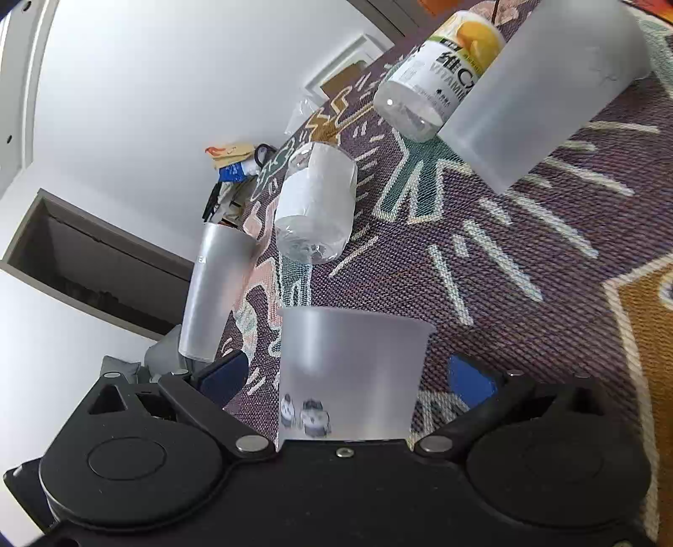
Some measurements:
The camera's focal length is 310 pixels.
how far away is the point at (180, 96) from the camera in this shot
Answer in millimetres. 1469mm
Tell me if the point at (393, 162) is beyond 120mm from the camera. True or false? true
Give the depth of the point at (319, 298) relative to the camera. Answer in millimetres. 285mm
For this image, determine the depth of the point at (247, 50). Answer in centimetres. 130.0cm
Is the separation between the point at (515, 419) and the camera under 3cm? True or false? false
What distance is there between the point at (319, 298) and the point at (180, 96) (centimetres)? 190.2cm
